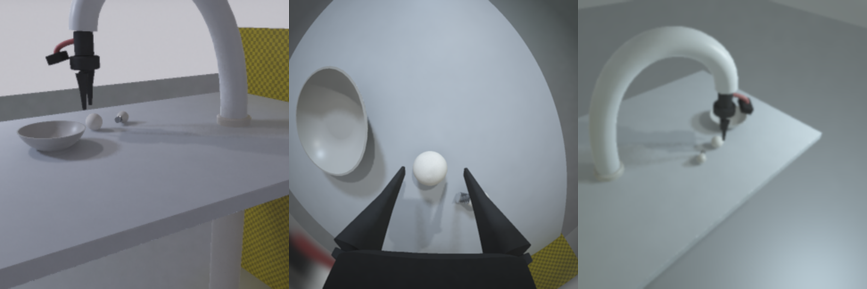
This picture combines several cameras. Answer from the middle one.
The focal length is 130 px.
Q1. the depth at the bowl, in millimeters?
A1. 165 millimeters

Q2. The bowl sits on which side of the fingers, left or right?
A2. left

Q3. How much do the fingers need to go left or right to get in line with the ball, in millimeters?
A3. 5 millimeters left

Q4. how much further forward from the fingertips to the ball
Use millimeters.
A4. 17 millimeters

